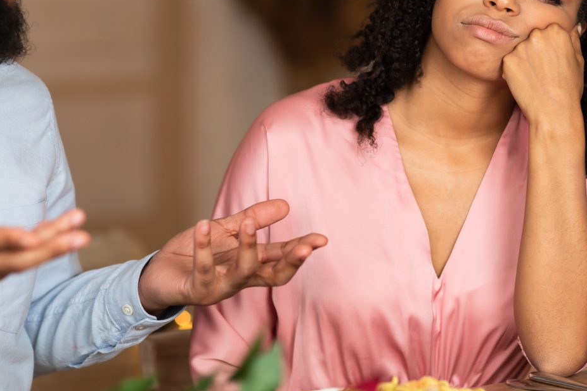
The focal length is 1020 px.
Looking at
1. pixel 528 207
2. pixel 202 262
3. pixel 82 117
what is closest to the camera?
pixel 202 262

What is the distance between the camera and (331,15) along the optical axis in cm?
531

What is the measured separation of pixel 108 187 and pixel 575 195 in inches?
148

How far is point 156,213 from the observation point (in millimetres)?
5360

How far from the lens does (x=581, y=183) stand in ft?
5.63

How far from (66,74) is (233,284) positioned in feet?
12.2

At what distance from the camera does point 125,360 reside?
8.69 feet

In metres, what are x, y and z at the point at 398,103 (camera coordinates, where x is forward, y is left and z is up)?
(2.00, -0.21, 0.18)

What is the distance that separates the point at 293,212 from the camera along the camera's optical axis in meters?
1.90

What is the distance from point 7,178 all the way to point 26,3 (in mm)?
3384

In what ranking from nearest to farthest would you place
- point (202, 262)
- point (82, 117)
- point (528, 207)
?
point (202, 262) < point (528, 207) < point (82, 117)

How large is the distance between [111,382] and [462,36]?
4.60 ft

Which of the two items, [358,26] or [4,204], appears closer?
[4,204]

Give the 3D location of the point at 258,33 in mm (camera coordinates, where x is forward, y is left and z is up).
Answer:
(5554, 192, 888)

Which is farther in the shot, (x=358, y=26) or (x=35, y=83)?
(x=358, y=26)

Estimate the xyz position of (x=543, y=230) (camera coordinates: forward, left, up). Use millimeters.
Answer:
(1682, -414, -58)

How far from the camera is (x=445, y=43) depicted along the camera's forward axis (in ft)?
6.13

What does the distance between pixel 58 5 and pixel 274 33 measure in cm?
119

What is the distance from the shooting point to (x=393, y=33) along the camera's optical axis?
6.69 feet

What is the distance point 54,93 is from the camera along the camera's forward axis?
16.3 ft

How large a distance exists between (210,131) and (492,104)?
11.8 ft

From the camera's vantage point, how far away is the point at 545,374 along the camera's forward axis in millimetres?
1469

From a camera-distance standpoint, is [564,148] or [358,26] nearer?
[564,148]
